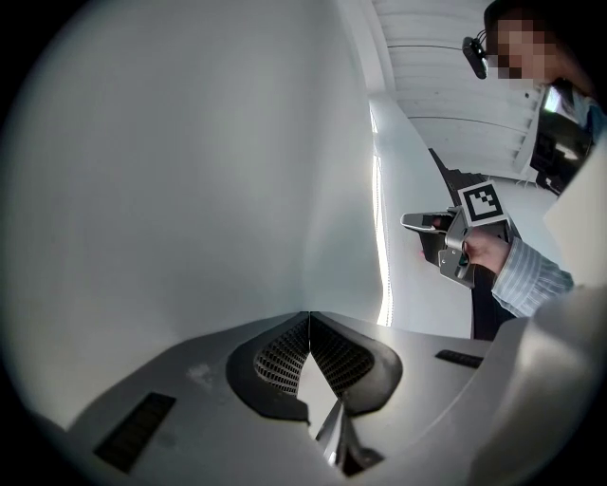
Of pixel [424, 187] and pixel [389, 158], nearest the camera position is pixel [424, 187].
Of pixel [435, 201] and pixel [388, 180], nearest the camera position is pixel [435, 201].
Of pixel [406, 222] and pixel [418, 191], nearest the camera position is pixel [406, 222].
Measured from the camera, pixel [409, 186] is 358 millimetres away.
The 3D distance between pixel [409, 186] and pixel [389, 158] comes to 152 millimetres.
The segment joining pixel [435, 201] and pixel [388, 180] has a length of 155 millimetres.
Going straight from pixel [418, 191] to pixel [406, 222] covers 182 millimetres.
